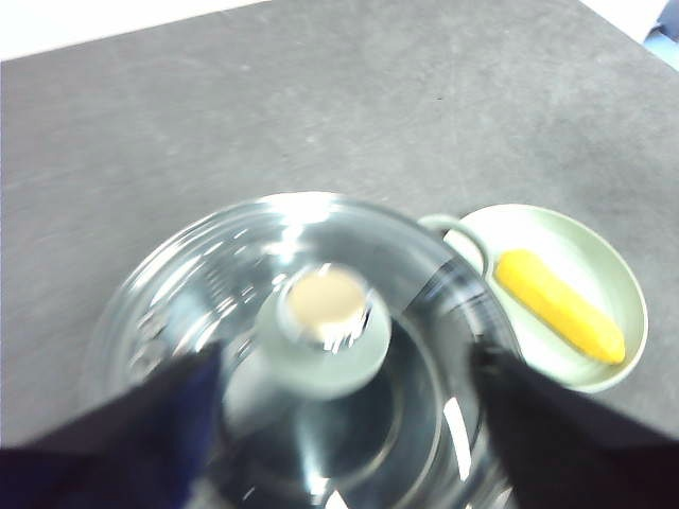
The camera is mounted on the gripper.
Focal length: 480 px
the corn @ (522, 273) left-right offset from the fingertips (centimetres; count right as positive): +16.3
the lid lateral offset from jaws (centimetres; positive means right): -0.1
end effector to the corn axial (centimetres): 30.0
